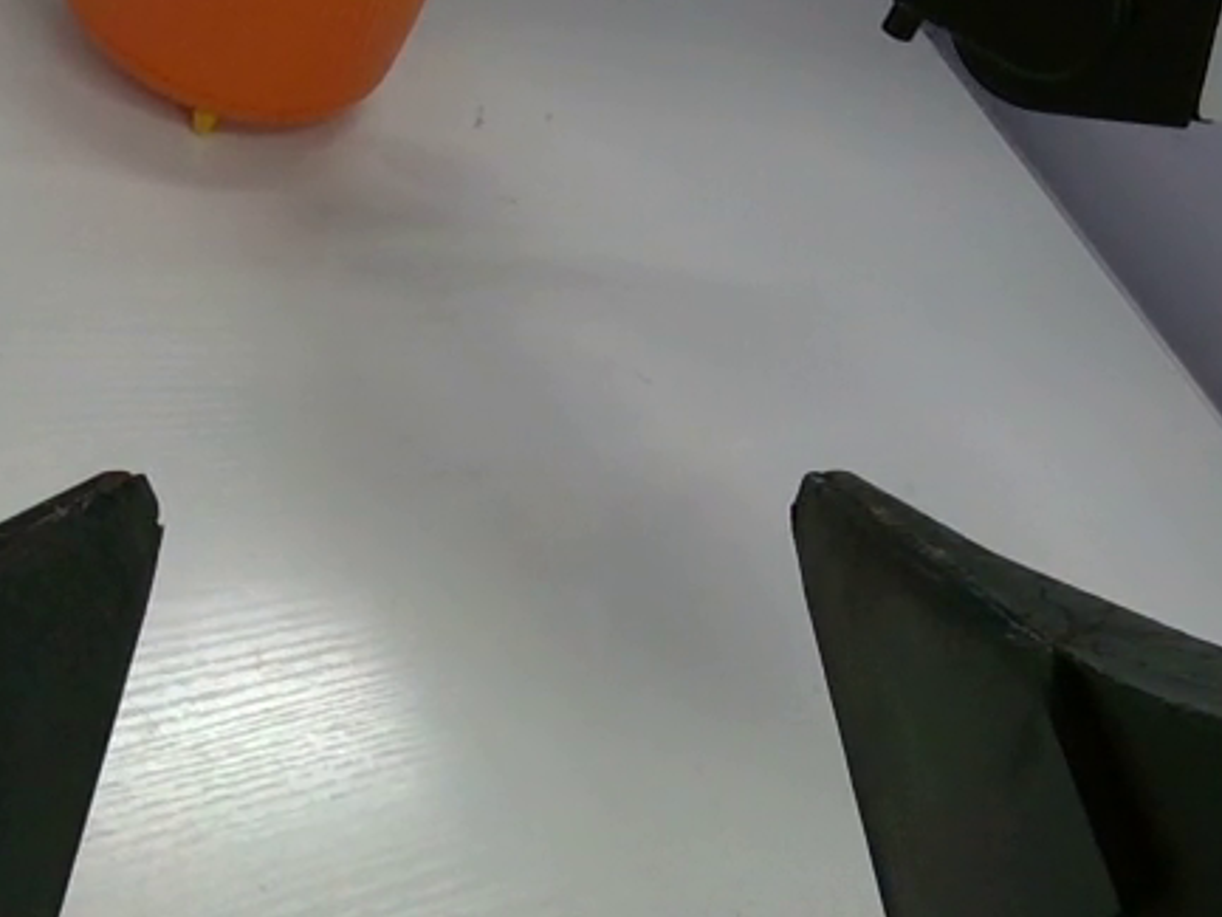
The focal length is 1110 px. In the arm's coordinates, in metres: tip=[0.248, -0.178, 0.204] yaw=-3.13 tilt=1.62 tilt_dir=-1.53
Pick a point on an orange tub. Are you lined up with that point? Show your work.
Orange tub: at (255, 35)
Where the gripper would land if lowered vertically: (179, 906)
Error right in the picture ≈ -0.043 m (as if seen from straight overhead; perspective puts the point's pixel right of the landing spot)
Error up in the picture ≈ 0.279 m
Picture right, in the arm's axes = (cos(yaw), sin(yaw)) = (cos(-3.13), sin(-3.13)) = (-1.000, -0.012)
Picture up, in the arm's axes = (-sin(yaw), cos(yaw)) = (0.012, -1.000)
Move = error right * picture right + error up * picture up = -0.043 * (-1.000, -0.012) + 0.279 * (0.012, -1.000) = (0.046, -0.278) m
Target = tip + move = (0.248, -0.178) + (0.046, -0.278) = (0.294, -0.456) m
Length of the move = sqrt(0.046^2 + (-0.278)^2) = 0.282 m
Lined up (within 0.02 m)? 0.282 >= 0.02, so no
